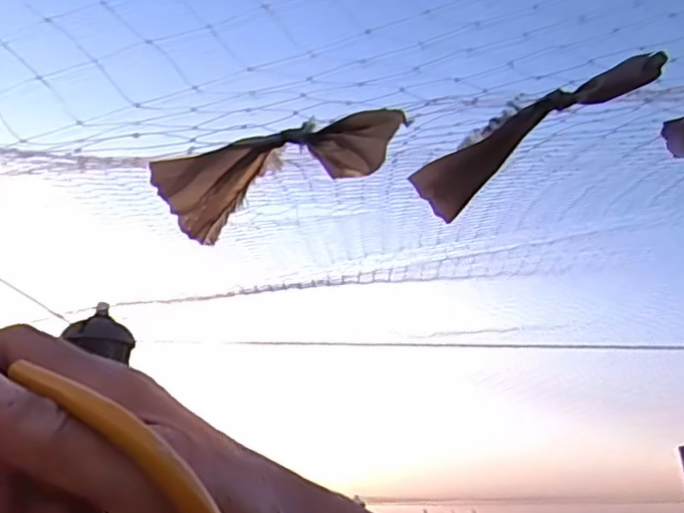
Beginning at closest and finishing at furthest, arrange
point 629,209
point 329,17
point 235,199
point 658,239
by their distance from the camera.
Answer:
point 329,17
point 235,199
point 629,209
point 658,239

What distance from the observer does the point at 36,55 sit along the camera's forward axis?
23.0cm

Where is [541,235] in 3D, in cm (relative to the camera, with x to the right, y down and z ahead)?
(22.7, -2.4, 73.6)

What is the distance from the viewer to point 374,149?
0.24 meters

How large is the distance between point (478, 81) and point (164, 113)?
126 mm

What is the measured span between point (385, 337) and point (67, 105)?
1.15m

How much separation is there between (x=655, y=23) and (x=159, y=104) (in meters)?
0.19

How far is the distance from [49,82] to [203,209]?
0.07m

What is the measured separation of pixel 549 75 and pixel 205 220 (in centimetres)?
15.6

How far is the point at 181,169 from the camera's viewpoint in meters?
0.27

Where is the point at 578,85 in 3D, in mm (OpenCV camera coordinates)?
(102, -74, 280)

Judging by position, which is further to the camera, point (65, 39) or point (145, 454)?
point (65, 39)

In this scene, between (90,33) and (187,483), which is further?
(90,33)

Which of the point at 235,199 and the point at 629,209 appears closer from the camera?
the point at 235,199

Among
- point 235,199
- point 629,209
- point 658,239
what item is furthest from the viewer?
point 658,239

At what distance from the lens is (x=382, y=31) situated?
231 mm

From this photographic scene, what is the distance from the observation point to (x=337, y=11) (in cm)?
22.4

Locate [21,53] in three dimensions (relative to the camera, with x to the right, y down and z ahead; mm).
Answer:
(-115, -73, 231)

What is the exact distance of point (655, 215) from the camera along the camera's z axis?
2.235 feet

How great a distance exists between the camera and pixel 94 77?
0.756 feet

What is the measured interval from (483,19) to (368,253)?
53.2cm

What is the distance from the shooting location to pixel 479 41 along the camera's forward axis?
0.794 ft

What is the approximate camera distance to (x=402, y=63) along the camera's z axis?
244 millimetres
